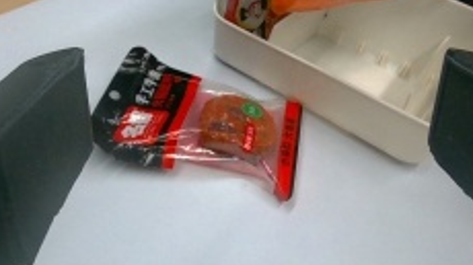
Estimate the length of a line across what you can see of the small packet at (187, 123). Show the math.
Physical size ≈ 15.1 cm
Edges: (106, 95), (294, 161)
Apparent size = sqrt((294 - 106)^2 + (161 - 95)^2) = 199 px
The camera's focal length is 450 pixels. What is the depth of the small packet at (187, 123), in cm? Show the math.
Distance from the camera = focal length * physical size / apparent size = 450 * 15.1 / 199 = 34.1 cm
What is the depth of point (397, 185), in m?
0.344
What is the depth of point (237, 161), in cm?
32.1
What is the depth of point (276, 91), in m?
0.396
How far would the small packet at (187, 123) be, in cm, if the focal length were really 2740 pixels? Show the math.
Distance from the camera = focal length * physical size / apparent size = 2740 * 15.1 / 199 = 207.9 cm
